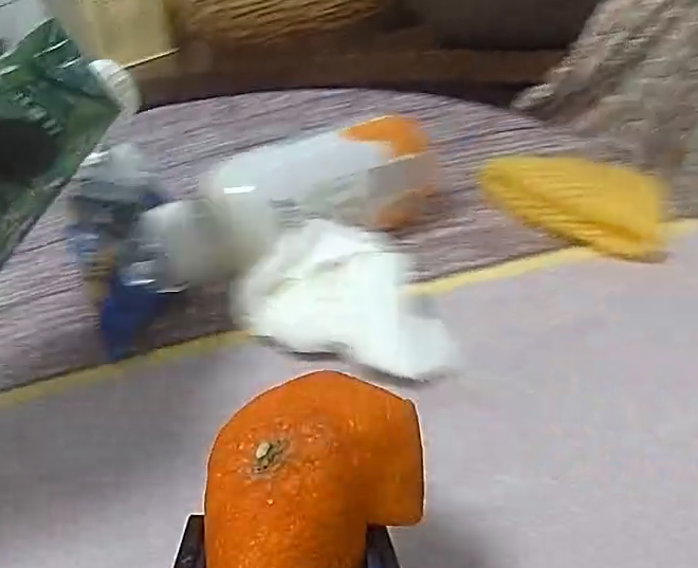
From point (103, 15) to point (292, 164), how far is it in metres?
0.876

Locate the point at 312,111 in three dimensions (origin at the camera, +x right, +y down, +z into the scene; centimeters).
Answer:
(-2.9, -15.0, 55.4)

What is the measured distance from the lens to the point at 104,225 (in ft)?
0.975

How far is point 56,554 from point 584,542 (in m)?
0.175

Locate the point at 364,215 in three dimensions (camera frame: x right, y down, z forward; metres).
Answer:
(0.008, -0.033, 0.315)

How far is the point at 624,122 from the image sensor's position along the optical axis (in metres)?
0.694

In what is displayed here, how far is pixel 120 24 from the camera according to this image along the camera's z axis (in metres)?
0.995

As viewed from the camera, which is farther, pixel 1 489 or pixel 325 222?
pixel 325 222

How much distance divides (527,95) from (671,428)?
594 mm

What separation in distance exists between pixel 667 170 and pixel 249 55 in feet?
1.868

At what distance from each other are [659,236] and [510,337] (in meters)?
0.100

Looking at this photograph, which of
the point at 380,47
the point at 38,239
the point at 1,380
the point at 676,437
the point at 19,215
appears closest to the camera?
the point at 19,215

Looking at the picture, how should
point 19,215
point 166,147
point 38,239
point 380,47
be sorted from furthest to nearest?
point 380,47
point 166,147
point 38,239
point 19,215

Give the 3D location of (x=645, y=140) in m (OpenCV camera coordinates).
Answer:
(0.345, -0.174, 0.692)

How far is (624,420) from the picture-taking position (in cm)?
21.8

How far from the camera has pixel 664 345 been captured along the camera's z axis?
24.8 cm

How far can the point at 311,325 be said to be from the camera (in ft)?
0.868

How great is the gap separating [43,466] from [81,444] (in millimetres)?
18

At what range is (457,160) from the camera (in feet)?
1.392

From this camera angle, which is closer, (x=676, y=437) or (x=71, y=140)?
(x=71, y=140)

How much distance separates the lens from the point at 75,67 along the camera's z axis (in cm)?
19.1

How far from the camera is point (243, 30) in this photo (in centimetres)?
85.6

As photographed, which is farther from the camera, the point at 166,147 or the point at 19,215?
the point at 166,147
